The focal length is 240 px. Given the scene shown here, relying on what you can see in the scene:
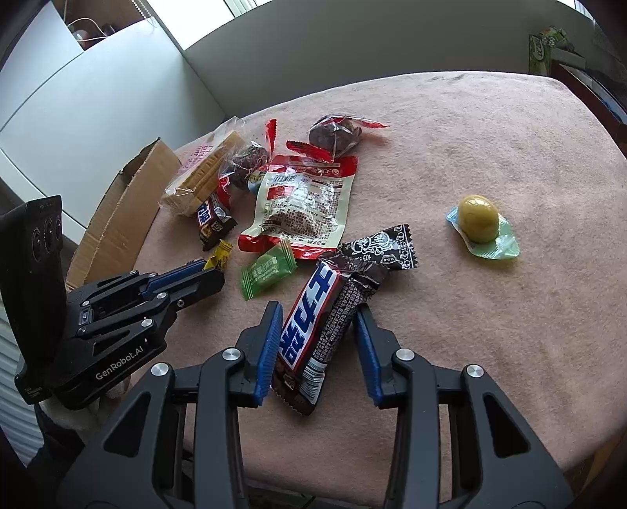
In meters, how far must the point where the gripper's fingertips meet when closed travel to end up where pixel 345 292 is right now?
0.029

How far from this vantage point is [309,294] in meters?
0.118

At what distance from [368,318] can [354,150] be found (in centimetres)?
15.3

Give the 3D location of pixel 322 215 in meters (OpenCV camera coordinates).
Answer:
(0.006, -0.022, 0.172)

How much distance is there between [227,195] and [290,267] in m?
0.101

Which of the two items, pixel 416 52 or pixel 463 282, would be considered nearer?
pixel 463 282

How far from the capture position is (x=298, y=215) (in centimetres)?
16.7

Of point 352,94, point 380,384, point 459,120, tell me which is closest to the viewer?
point 380,384

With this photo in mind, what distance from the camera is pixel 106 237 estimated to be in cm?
20.9

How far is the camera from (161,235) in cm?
25.5

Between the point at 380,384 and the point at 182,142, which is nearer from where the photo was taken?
the point at 380,384

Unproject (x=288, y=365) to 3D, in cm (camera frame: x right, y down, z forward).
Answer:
(-1.3, 6.0, 11.1)

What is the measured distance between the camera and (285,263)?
0.153 metres

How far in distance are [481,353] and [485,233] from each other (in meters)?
0.066

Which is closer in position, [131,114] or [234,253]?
[234,253]

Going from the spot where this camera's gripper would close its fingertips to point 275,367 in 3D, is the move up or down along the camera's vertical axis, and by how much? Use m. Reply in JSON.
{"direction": "down", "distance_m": 0.029}

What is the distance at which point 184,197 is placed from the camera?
0.198 m

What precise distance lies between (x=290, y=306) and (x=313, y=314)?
0.039 m

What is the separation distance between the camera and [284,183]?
0.603ft

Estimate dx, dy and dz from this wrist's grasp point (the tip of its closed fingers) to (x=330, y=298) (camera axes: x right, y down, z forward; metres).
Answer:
(0.006, -0.013, -0.020)

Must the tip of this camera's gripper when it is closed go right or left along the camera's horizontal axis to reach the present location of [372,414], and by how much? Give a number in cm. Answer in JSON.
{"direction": "right", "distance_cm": 2.8}

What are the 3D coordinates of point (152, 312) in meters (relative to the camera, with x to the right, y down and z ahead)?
(-0.092, 0.037, 0.111)

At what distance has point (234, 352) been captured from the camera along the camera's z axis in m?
0.078

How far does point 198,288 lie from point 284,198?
0.288ft

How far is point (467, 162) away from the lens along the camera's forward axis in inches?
5.95

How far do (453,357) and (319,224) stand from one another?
0.121m

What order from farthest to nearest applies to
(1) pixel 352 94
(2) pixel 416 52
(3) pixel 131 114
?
(2) pixel 416 52, (3) pixel 131 114, (1) pixel 352 94
